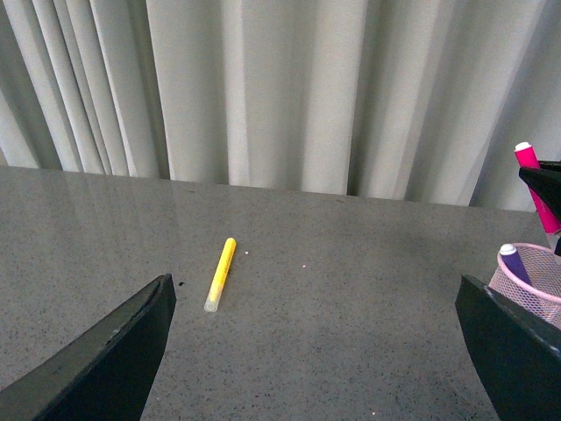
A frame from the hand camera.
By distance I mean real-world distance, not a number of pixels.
Please determine how far apart the spot at x=31, y=341 and the spot at x=492, y=163 are. Round it. Answer: 0.77 m
Nearer to camera: the spot at x=483, y=220, or the spot at x=31, y=341? Answer: The spot at x=31, y=341
Can you measure the spot at x=149, y=12 to the spot at x=193, y=408? Round it. Answer: 0.52 m
For this image, is the spot at x=524, y=253 less than 0.3 m away from the camera? (Y/N) Answer: N
Please identify which of the spot at x=523, y=52 and the spot at x=492, y=163 is nearest the camera. Answer: The spot at x=523, y=52
The spot at x=149, y=12 is how far from the camera? Round it. Answer: 0.51 m
Where along the depth axis is the spot at x=193, y=408, counting from the camera? Round it. Answer: 0.31 m
